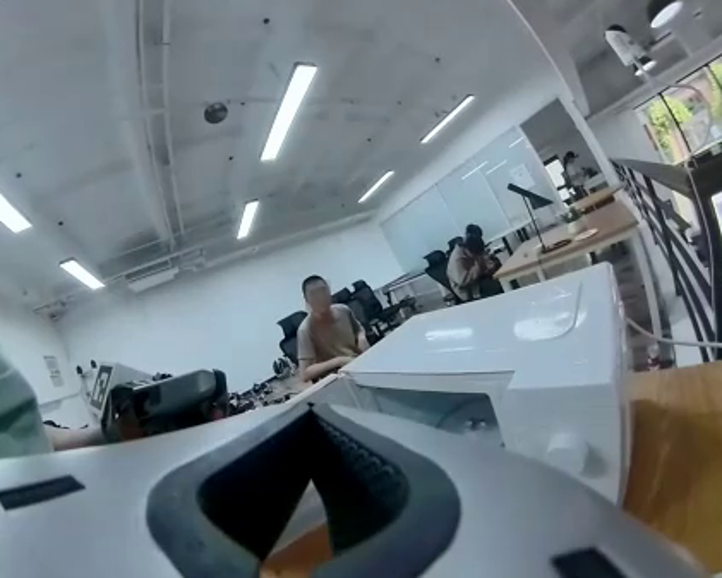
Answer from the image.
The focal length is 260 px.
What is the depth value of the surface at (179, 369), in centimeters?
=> The depth is 417.0 cm.
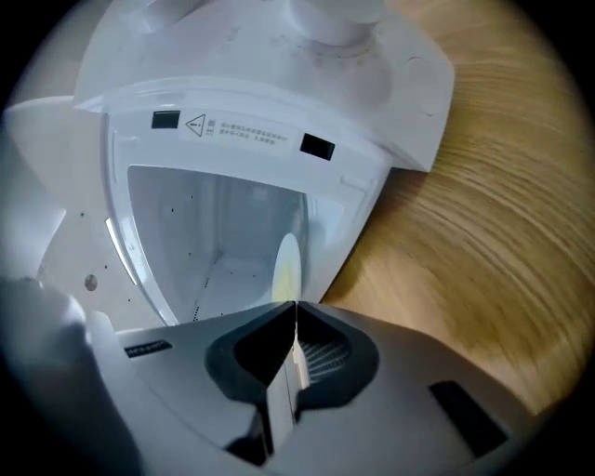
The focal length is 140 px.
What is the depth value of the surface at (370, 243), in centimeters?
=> The depth is 13.9 cm.
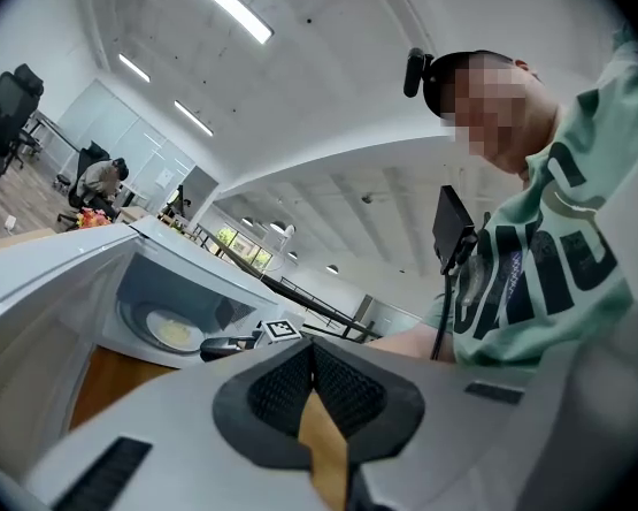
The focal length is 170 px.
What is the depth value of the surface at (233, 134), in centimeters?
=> The depth is 392.5 cm.
